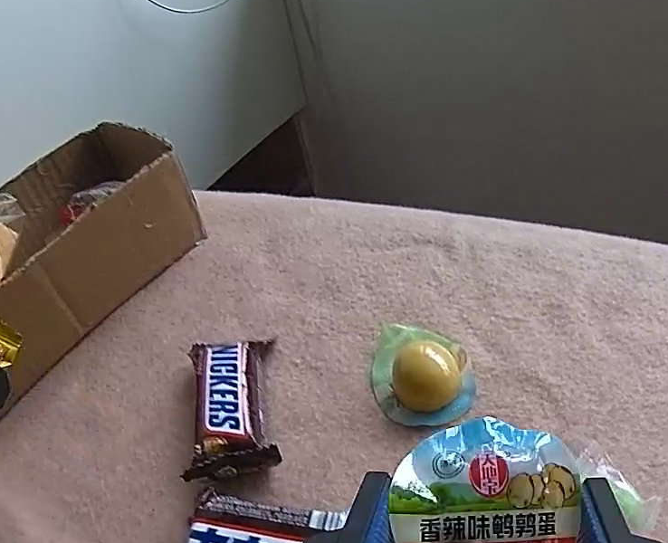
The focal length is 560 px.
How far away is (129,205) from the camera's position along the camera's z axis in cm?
29.7

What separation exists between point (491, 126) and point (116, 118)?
46.8 cm

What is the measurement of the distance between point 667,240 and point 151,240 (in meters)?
0.649

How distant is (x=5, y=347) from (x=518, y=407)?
205 millimetres

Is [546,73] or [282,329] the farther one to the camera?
[546,73]

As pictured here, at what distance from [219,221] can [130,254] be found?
0.068m

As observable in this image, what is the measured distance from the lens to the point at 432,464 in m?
0.108

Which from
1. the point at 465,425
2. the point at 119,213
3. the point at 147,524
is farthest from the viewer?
the point at 119,213

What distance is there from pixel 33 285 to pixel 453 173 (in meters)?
0.631

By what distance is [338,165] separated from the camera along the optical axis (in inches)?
35.29

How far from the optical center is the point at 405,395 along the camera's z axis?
0.204m

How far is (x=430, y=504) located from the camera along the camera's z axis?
102 millimetres

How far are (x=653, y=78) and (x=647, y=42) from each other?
0.045m

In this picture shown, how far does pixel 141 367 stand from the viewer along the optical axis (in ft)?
0.888

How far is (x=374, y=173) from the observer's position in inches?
34.18

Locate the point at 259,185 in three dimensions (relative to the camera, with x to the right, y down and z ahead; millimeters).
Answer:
(-125, -140, 904)

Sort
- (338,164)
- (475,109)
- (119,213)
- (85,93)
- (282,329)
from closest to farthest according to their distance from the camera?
(282,329)
(119,213)
(85,93)
(475,109)
(338,164)

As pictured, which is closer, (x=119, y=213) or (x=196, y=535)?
(x=196, y=535)

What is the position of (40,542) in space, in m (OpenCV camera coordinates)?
(-0.139, 0.109, 0.202)

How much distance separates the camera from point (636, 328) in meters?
0.207

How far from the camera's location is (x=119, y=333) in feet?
0.974

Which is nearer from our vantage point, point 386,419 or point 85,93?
point 386,419

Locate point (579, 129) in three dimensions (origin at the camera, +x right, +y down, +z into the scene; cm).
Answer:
(29.8, -18.7, 64.0)
